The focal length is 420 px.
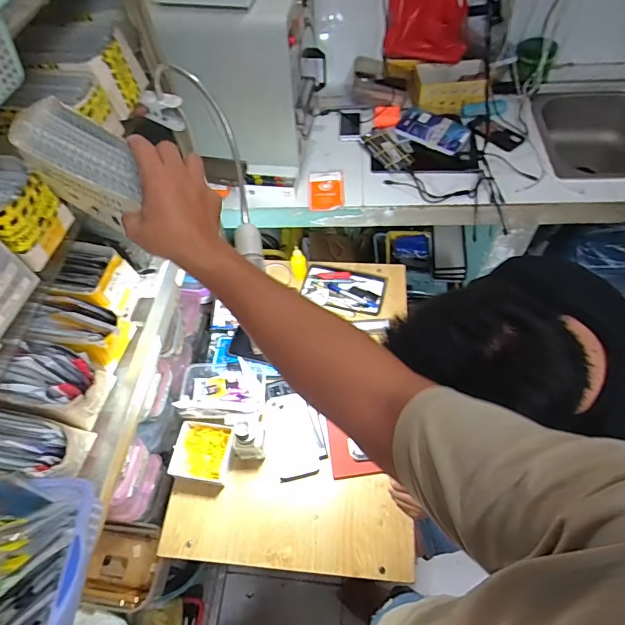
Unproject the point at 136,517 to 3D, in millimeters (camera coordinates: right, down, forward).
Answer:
(-345, 400, 820)

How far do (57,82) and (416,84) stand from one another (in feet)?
2.690

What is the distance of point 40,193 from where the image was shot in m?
0.491

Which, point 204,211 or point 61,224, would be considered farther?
point 61,224

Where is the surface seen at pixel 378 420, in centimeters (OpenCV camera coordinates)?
(5.7, 9.4, 36.2)

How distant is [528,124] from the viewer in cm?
99.7

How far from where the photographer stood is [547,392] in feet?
1.306

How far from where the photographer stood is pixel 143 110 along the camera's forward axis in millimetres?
672

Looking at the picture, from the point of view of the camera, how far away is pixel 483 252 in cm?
109.4

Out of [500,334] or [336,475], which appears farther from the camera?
[336,475]

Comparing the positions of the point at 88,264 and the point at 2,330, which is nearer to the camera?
the point at 2,330

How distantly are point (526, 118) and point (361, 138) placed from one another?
0.397 meters

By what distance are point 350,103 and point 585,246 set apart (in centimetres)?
78.9

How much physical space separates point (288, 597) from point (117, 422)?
939 mm

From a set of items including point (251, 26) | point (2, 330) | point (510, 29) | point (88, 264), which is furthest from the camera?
point (510, 29)

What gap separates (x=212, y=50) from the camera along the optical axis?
32.13 inches

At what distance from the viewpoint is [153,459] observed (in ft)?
2.820

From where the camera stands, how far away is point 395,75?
1115mm

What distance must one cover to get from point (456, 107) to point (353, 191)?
346 millimetres

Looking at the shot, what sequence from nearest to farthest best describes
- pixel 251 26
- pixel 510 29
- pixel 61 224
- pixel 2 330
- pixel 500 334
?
pixel 500 334 → pixel 2 330 → pixel 61 224 → pixel 251 26 → pixel 510 29

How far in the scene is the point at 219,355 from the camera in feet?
2.969

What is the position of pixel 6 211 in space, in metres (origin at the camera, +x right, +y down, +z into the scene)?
(-0.330, -0.109, 0.453)

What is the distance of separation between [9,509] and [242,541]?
36.0 centimetres
